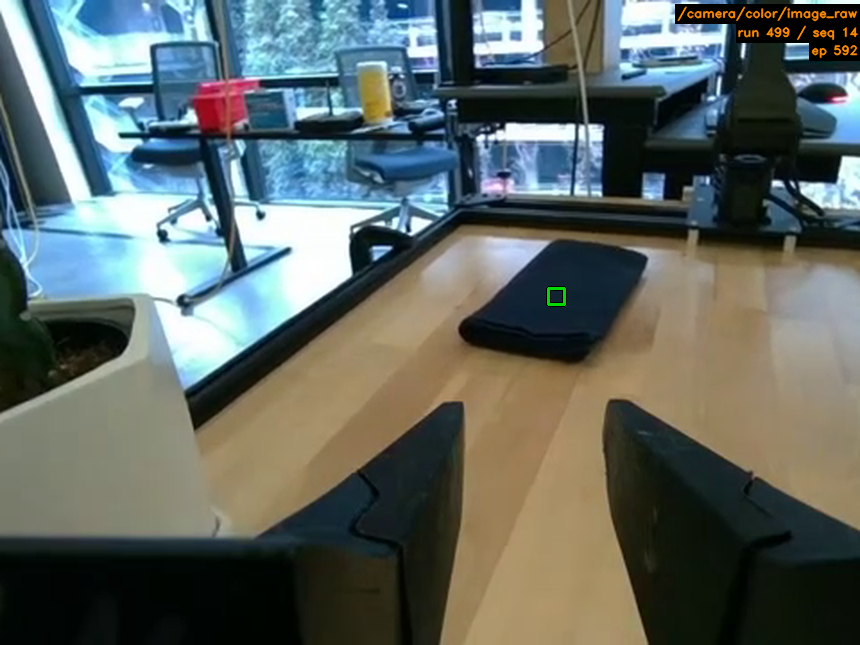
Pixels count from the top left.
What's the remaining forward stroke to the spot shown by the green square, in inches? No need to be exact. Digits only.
16
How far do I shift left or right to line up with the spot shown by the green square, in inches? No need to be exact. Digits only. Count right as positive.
2
